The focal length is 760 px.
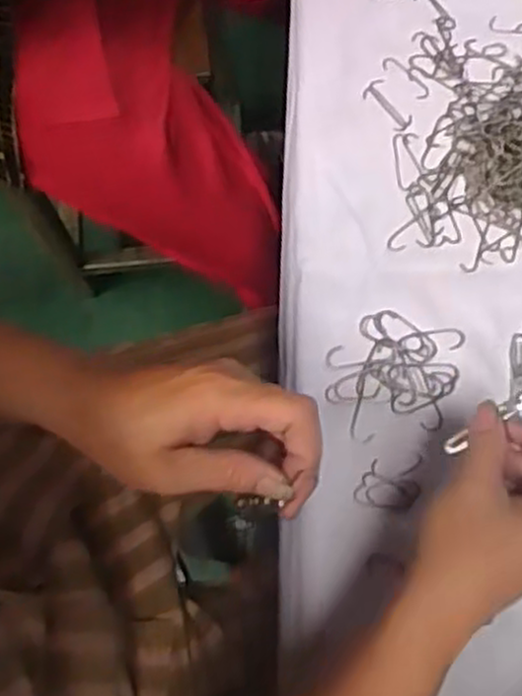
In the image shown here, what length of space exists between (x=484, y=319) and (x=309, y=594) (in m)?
0.204

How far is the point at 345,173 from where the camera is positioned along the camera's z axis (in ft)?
1.699

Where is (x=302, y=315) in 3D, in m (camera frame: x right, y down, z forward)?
(0.028, -0.022, 0.496)

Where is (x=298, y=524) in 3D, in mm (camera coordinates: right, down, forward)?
(24, 106, 467)

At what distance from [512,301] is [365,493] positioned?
157mm

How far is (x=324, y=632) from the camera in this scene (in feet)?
1.457

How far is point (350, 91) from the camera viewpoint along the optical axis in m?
0.529

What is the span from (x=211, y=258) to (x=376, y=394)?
322 mm

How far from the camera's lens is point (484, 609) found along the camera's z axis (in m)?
0.363

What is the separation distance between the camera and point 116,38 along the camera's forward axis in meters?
0.642

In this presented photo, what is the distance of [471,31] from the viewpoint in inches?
20.95

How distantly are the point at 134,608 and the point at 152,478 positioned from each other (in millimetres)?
213

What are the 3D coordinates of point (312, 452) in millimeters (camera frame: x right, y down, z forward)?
(25, 47, 352)

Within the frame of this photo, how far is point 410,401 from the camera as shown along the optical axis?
1.571 feet

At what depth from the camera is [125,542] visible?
54.3 cm

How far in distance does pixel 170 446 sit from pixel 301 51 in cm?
33.2

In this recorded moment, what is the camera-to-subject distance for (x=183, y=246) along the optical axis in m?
0.756
